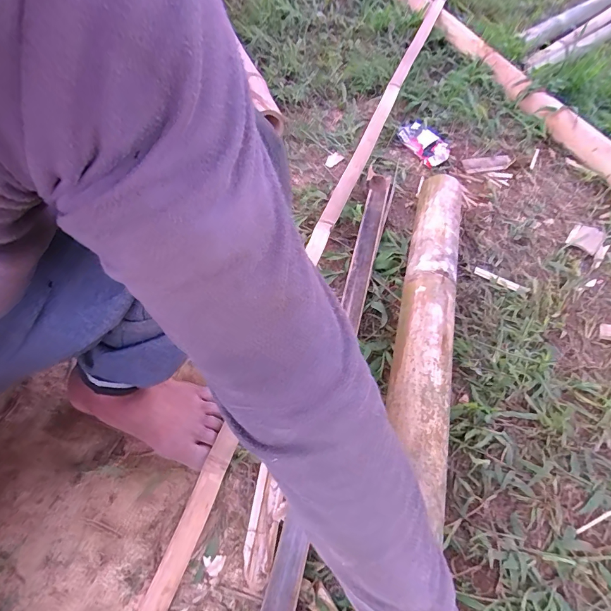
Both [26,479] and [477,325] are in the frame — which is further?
[477,325]

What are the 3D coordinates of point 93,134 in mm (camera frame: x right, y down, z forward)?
(-69, -56, 127)

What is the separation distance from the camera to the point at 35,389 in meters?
0.537

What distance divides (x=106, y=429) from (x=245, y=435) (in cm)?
37.9

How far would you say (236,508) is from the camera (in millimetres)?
488

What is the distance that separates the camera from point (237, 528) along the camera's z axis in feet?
1.571

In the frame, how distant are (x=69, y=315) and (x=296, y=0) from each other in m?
1.369

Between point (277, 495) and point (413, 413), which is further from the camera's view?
point (277, 495)

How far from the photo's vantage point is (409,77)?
100.5 cm

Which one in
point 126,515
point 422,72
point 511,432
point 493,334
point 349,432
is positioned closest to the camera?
point 349,432

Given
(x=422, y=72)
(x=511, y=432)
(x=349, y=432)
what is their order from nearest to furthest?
(x=349, y=432)
(x=511, y=432)
(x=422, y=72)

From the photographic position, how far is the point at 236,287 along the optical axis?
168mm

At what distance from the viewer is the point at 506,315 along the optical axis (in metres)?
0.648

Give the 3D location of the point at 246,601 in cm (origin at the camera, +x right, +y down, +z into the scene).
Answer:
(-6.6, 33.7, 44.0)

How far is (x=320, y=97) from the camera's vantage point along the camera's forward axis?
0.979 m

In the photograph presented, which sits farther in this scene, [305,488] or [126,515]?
[126,515]

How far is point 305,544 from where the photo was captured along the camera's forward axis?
0.450 m

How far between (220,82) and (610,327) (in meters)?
0.756

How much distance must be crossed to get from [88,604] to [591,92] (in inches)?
57.62

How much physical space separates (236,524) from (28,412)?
31.9 cm

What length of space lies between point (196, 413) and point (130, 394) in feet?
0.298

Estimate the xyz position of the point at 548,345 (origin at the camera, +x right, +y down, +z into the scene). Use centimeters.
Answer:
(38.7, 6.3, 61.7)

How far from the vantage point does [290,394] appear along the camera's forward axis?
0.207 metres
